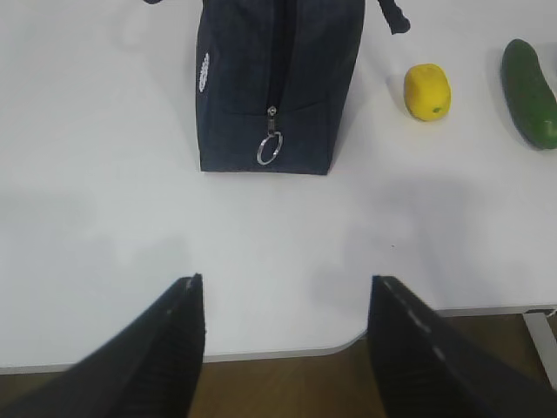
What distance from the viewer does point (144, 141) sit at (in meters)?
0.45

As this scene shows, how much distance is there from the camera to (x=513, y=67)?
0.51m

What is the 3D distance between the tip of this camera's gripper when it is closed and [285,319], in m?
0.24

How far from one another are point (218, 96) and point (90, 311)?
0.20m

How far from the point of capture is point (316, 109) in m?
0.36

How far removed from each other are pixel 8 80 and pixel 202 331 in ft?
1.61

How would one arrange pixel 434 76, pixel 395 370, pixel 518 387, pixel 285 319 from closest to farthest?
pixel 518 387 < pixel 395 370 < pixel 285 319 < pixel 434 76

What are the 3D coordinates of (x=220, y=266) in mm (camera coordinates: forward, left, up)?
(372, 50, -62)

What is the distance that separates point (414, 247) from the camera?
1.289 ft

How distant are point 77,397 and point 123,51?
0.53 m

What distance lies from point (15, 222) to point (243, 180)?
0.678ft

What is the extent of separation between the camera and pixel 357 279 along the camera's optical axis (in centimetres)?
37.2

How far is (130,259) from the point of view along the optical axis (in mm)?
371

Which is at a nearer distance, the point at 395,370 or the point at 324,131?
the point at 395,370

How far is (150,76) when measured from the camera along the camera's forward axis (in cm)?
50.1

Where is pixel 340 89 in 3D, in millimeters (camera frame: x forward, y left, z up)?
(372, -54, 92)

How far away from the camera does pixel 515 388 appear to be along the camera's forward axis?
0.07 metres

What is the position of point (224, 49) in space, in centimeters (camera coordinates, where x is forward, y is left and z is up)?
(31.1, 3.9, 10.5)

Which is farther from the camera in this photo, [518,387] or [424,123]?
[424,123]

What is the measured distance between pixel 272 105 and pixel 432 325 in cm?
27.1

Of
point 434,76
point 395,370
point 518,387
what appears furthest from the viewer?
point 434,76

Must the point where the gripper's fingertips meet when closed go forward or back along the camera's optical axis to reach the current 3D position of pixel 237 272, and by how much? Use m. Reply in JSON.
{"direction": "forward", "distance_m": 0.249}

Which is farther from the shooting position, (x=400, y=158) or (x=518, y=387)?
(x=400, y=158)

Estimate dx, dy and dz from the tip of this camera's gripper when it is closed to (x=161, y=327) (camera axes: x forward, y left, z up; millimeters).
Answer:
(-32, 26, 4)

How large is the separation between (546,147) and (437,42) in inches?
7.85

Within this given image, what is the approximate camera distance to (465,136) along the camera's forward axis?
0.47 m

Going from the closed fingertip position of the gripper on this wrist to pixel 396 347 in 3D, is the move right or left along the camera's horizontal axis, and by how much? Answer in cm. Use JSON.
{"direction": "right", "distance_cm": 2.4}
